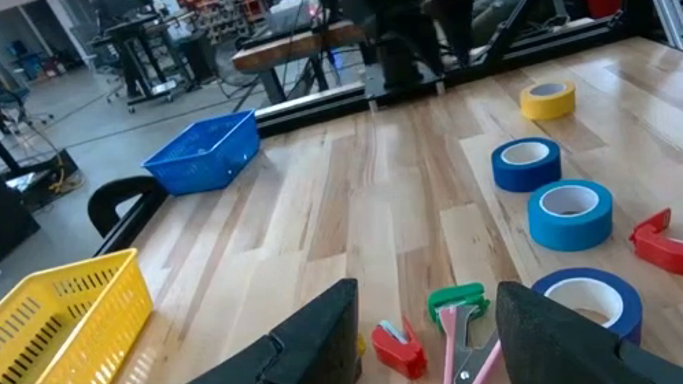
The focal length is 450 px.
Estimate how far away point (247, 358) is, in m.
0.068
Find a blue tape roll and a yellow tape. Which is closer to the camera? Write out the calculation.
Blue tape roll: at (586, 288), depth: about 26.6 cm
Yellow tape: at (546, 98), depth: about 51.0 cm
Compare the depths: 26.6 < 51.0
Closer: blue tape roll
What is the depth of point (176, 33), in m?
4.752
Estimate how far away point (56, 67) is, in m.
4.661
